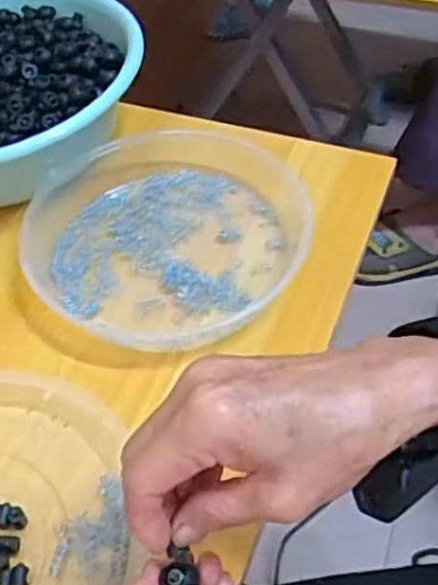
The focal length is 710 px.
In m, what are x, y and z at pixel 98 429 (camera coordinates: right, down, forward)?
(-0.082, 0.091, 0.480)

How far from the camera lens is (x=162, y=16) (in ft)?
4.782

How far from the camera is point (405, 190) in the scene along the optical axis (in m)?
1.083

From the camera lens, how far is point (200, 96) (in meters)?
1.473

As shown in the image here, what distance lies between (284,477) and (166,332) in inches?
10.50

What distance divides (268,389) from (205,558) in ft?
0.333

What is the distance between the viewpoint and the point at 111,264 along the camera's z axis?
0.576m

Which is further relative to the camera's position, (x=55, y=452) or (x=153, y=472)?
(x=55, y=452)

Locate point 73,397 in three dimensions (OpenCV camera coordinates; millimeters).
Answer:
(-103, 73, 498)

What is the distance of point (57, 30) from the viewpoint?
0.670m

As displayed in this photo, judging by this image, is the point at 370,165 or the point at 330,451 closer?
the point at 330,451

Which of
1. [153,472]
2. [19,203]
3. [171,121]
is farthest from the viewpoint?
[171,121]

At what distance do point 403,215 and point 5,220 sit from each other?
0.691 metres

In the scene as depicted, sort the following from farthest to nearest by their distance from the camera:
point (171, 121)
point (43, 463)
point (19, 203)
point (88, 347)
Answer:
point (171, 121) > point (19, 203) > point (88, 347) > point (43, 463)

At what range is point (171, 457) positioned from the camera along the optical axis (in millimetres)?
274

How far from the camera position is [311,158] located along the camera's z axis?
64.7cm

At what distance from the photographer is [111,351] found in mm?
521

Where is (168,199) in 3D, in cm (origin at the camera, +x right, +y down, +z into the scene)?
(-4.5, -8.4, 62.4)

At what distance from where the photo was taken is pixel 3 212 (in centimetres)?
62.1

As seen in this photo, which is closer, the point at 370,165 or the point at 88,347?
the point at 88,347

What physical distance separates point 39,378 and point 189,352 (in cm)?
11.0

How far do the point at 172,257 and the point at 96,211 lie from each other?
0.095 m

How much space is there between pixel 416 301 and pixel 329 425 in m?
0.947
